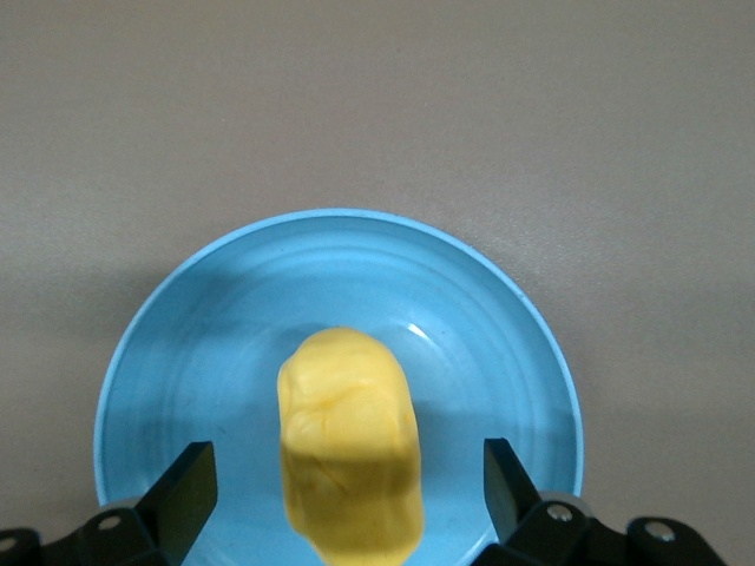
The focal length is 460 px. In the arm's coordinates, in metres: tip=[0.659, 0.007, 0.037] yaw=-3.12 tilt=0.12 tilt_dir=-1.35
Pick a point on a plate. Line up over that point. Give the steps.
Plate: pixel (201, 354)
Where the gripper would land: (350, 450)
Gap right in the image ≈ -0.067 m
Gap up in the image ≈ 0.030 m
Image right, in the arm's axes = (cos(yaw), sin(yaw)) = (cos(-3.12), sin(-3.12)) = (-1.000, -0.022)
Image up, in the arm's axes = (-sin(yaw), cos(yaw)) = (0.022, -1.000)
Move = gap right * image right + gap up * image up = -0.067 * (-1.000, -0.022) + 0.030 * (0.022, -1.000) = (0.068, -0.029) m
Goal = tip + move = (0.659, 0.007) + (0.068, -0.029) = (0.727, -0.022) m
Distance to move = sqrt(0.068^2 + (-0.029)^2) = 0.074 m
Already lined up (within 0.02 m)? 0.074 >= 0.02, so no
